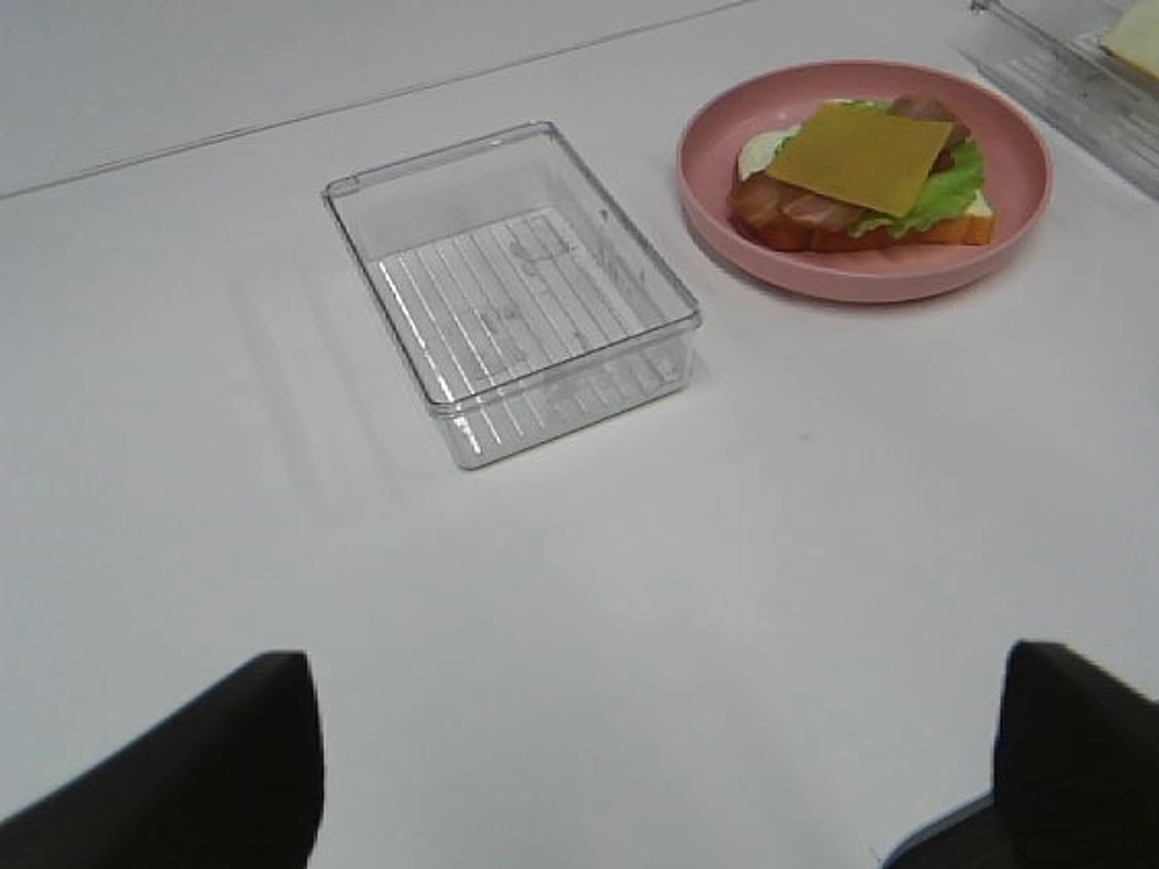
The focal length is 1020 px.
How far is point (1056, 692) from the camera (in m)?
0.105
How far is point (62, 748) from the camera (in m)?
0.389
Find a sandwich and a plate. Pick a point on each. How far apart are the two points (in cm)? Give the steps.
Sandwich: pixel (863, 176), depth ≈ 54.6 cm
Plate: pixel (900, 273), depth ≈ 51.7 cm
Offset across the image ≈ 5.8 cm
Depth offset = 54.6 − 51.7 = 2.9 cm
Straight-line distance = √(offset across the image² + depth offset²) = √(5.8² + 2.9²) = 6.5 cm
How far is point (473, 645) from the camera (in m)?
0.411
